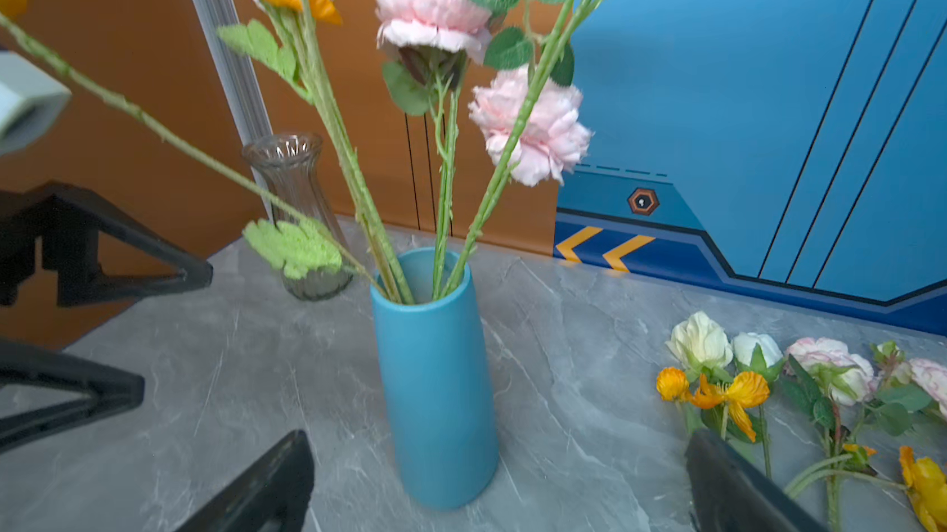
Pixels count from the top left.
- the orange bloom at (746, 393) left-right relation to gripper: right
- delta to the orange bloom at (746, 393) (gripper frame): right 24 cm / down 20 cm / forward 19 cm
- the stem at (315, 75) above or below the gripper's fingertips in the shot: above
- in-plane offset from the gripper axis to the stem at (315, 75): left 10 cm / up 6 cm
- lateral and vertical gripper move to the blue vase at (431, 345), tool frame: left 4 cm / down 9 cm
